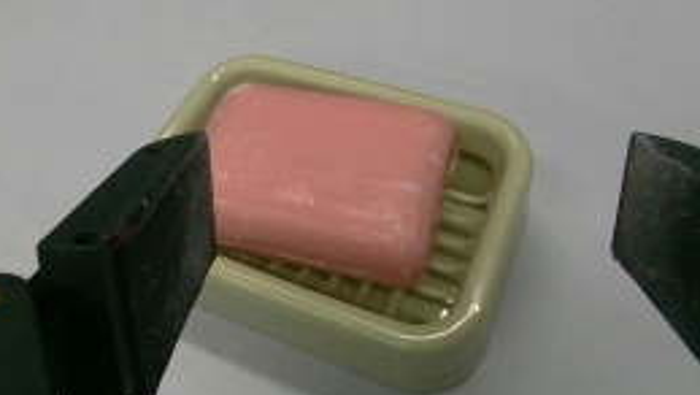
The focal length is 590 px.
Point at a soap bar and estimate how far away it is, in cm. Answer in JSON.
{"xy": [331, 160], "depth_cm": 17.0}
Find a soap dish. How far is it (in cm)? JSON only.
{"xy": [401, 334], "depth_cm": 15.2}
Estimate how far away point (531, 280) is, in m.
0.190
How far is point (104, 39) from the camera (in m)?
0.286
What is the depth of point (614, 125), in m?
0.224
